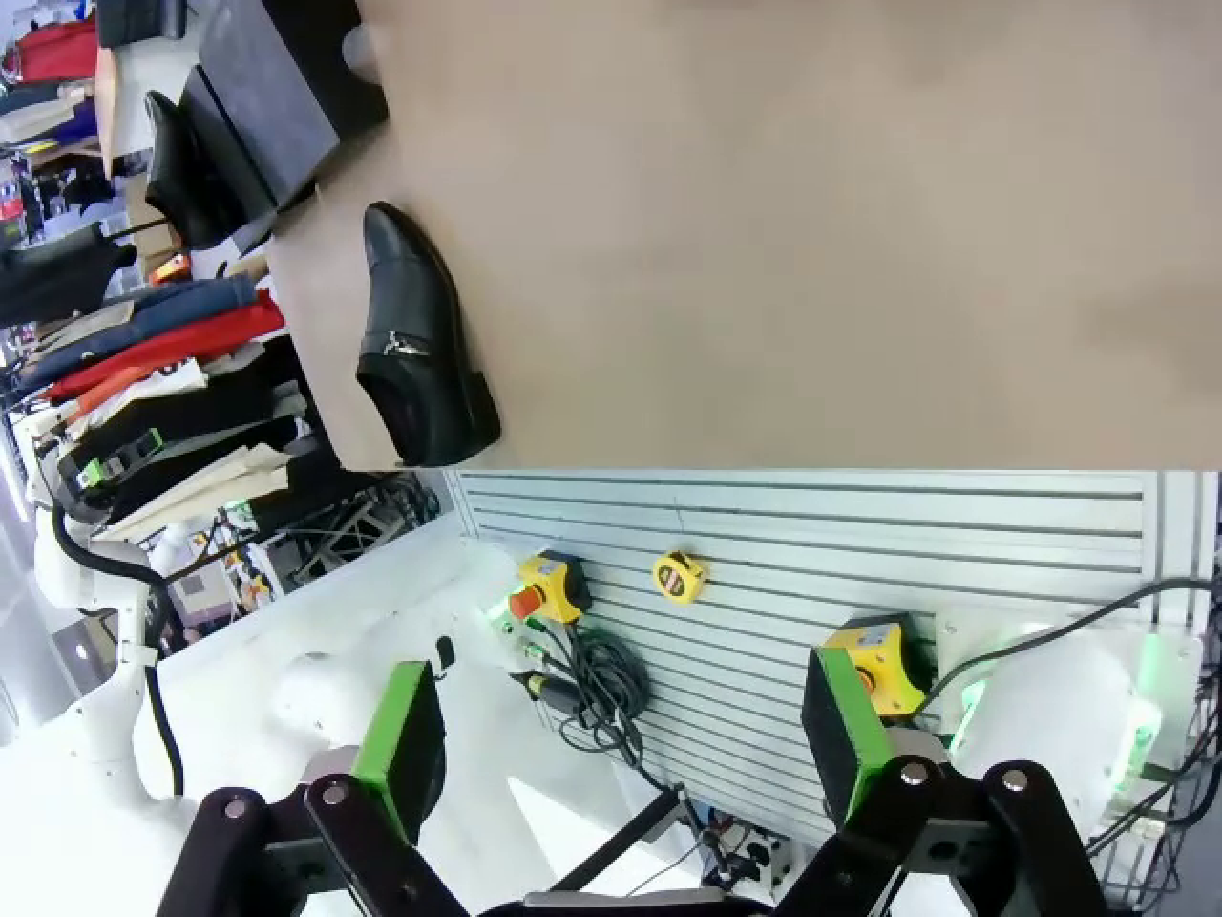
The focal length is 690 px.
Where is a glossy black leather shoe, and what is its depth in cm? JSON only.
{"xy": [434, 405], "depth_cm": 63.1}
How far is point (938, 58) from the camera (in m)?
0.268
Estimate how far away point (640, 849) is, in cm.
101.4
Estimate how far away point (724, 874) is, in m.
0.857
